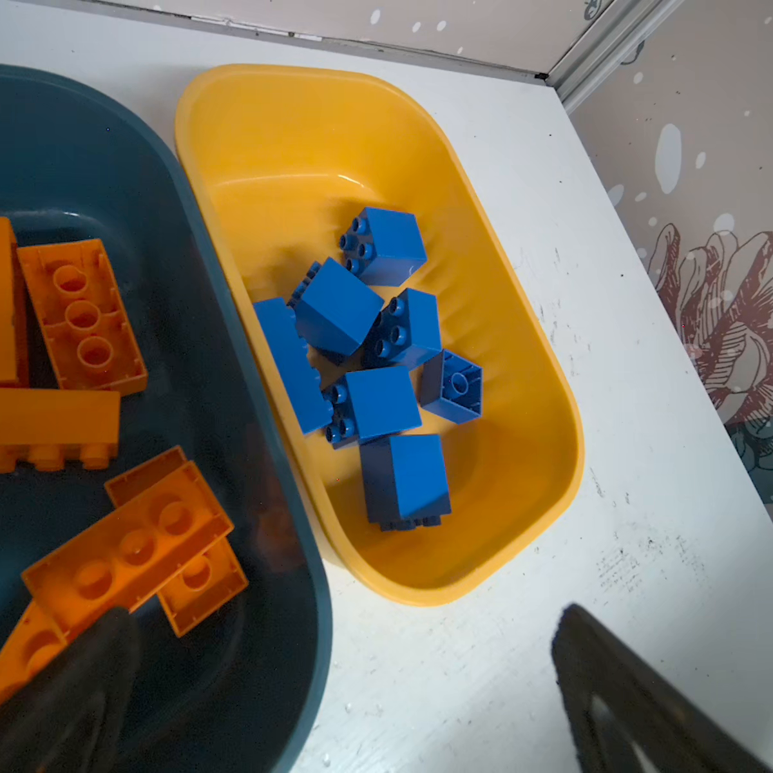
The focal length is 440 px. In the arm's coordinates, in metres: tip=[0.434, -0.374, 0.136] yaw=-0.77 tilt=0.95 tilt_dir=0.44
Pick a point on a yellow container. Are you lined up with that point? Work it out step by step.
Yellow container: pixel (299, 146)
Where the gripper would land if lowered vertically: (227, 603)
Offset right in the image ≈ 0.017 m
Offset up in the image ≈ 0.232 m
Image right, in the arm's axes = (cos(yaw), sin(yaw)) = (cos(-0.77), sin(-0.77)) = (0.718, -0.696)
Image up, in the arm's axes = (-sin(yaw), cos(yaw)) = (0.696, 0.718)
Move = offset right × image right + offset up × image up = 0.017 × (0.718, -0.696) + 0.232 × (0.696, 0.718) = (0.174, 0.155) m
Target = tip + move = (0.434, -0.374) + (0.174, 0.155) = (0.608, -0.219) m
Distance to move = √(0.174² + 0.155²) = 0.233 m
Lined up (within 0.02 m)? 0.233 ≥ 0.02, so no
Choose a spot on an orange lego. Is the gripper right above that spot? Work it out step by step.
Orange lego: pixel (67, 272)
Where the gripper would land if lowered vertically: (227, 603)
Offset right in the image ≈ -0.082 m
Offset up in the image ≈ 0.122 m
Image right, in the arm's axes = (cos(yaw), sin(yaw)) = (cos(-0.77), sin(-0.77)) = (0.718, -0.696)
Image up, in the arm's axes = (-sin(yaw), cos(yaw)) = (0.696, 0.718)
Move = offset right × image right + offset up × image up = -0.082 × (0.718, -0.696) + 0.122 × (0.696, 0.718) = (0.026, 0.145) m
Target = tip + move = (0.434, -0.374) + (0.026, 0.145) = (0.460, -0.229) m
Distance to move = √(0.026² + 0.145²) = 0.147 m
Lined up (within 0.02 m)? 0.147 ≥ 0.02, so no
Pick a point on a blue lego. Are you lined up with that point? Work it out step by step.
Blue lego: pixel (381, 243)
Where the gripper would land if lowered vertically: (227, 603)
Offset right in the image ≈ 0.067 m
Offset up in the image ≈ 0.176 m
Image right, in the arm's axes = (cos(yaw), sin(yaw)) = (cos(-0.77), sin(-0.77)) = (0.718, -0.696)
Image up, in the arm's axes = (-sin(yaw), cos(yaw)) = (0.696, 0.718)
Move = offset right × image right + offset up × image up = 0.067 × (0.718, -0.696) + 0.176 × (0.696, 0.718) = (0.171, 0.080) m
Target = tip + move = (0.434, -0.374) + (0.171, 0.080) = (0.605, -0.294) m
Distance to move = √(0.171² + 0.080²) = 0.189 m
Lined up (within 0.02 m)? 0.189 ≥ 0.02, so no
